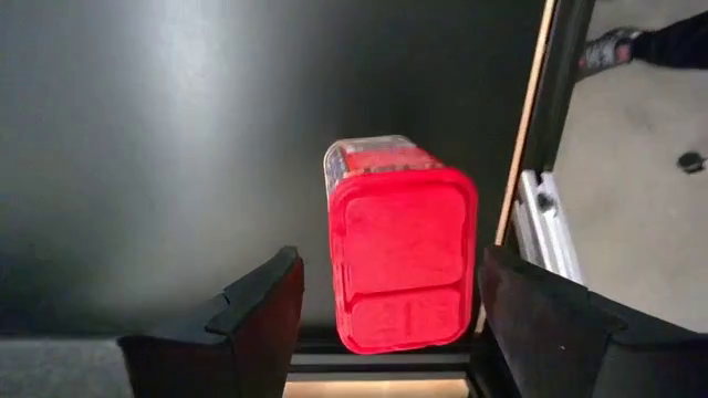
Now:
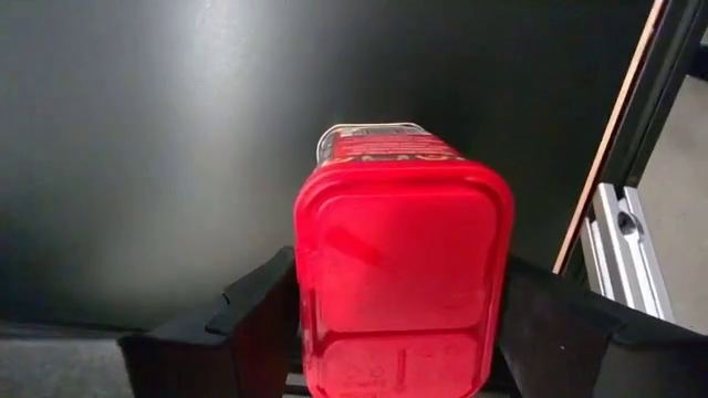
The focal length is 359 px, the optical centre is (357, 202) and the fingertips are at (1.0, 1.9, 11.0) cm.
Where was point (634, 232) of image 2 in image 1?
[551, 209]
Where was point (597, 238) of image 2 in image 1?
[524, 214]
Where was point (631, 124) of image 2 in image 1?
[540, 121]
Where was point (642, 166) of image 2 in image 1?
[554, 154]
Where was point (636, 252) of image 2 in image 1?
[552, 225]
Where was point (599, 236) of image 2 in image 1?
[525, 212]
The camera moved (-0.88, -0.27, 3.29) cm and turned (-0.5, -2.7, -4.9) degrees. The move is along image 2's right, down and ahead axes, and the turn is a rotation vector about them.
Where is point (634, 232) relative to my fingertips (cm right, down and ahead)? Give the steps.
Match in image 1: (551, 209)
Lens distortion: small
With the camera's turn undone = (551, 209) rotated by (0.5, 2.7, 4.9) degrees = (572, 224)
Shift in x = 572 - 634 = -62 px
Pixels from centre = 572 - 357 = 215 px
Depth = (focal length * move right - pixels from centre * move ahead) / shift = (359 * (-0.88) - 215 * 3.29) / (-62) = (-315.92 - 707.35) / (-62) = -1023.27 / (-62) = 16.5 cm
Right of the camera ~ 12.9 cm
Down from the camera ~ 1.4 cm
Offset = (right, down, depth) - fingertips = (12.9, 1.4, 16.5) - (1.0, 1.9, 11.0) = (11.9, -0.5, 5.5) cm
Would the fingertips close on that exact spot? no
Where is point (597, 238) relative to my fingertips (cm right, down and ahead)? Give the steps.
Match in image 1: (524, 214)
Lens distortion: small
With the camera's turn undone = (524, 214) rotated by (0.5, 2.7, 4.9) degrees = (543, 226)
Shift in x = 543 - 597 = -54 px
Pixels from centre = 543 - 357 = 186 px
Depth = (focal length * move right - pixels from centre * move ahead) / shift = (359 * (-0.88) - 186 * 3.29) / (-54) = (-315.92 - 611.94) / (-54) = -927.86 / (-54) = 17.2 cm
Right of the camera ~ 11.7 cm
Down from the camera ~ 1.7 cm
Offset = (right, down, depth) - fingertips = (11.7, 1.7, 17.2) - (1.0, 1.9, 11.0) = (10.7, -0.2, 6.2) cm
Would the fingertips close on that exact spot? no
